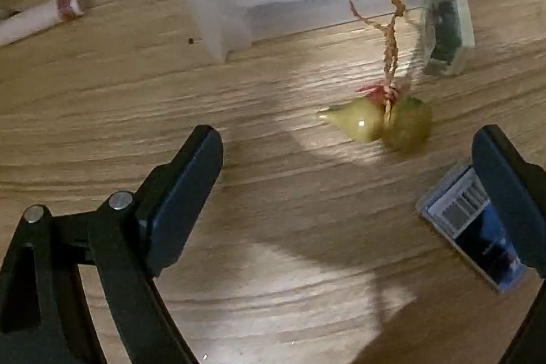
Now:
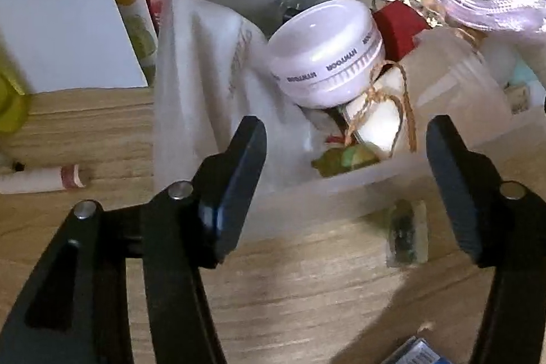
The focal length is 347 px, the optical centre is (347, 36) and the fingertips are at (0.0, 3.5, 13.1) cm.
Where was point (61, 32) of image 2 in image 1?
out of view
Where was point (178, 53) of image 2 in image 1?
out of view
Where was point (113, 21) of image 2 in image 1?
out of view
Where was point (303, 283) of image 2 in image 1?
[324, 88]
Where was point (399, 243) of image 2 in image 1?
[439, 32]
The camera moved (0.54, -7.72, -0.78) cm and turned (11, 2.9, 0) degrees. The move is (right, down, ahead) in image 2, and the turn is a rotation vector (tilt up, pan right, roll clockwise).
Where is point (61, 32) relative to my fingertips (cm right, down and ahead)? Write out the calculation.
In image 1: out of view, so can't triangulate
Depth ≈ 17.2 cm
Right of the camera ≈ -19.0 cm
Down from the camera ≈ -0.3 cm
Offset = (right, down, depth) - fingertips = (-19.0, -0.3, 17.2) - (0.0, 3.5, 13.1) = (-19.0, -3.8, 4.1) cm
Between the fingers? no
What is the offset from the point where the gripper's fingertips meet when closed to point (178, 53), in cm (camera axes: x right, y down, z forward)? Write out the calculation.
In image 1: out of view, so can't triangulate
Depth ≈ 14.6 cm
Right of the camera ≈ -7.8 cm
Down from the camera ≈ 0.8 cm
Offset = (right, down, depth) - fingertips = (-7.8, 0.8, 14.6) - (0.0, 3.5, 13.1) = (-7.8, -2.7, 1.5) cm
Between the fingers? no
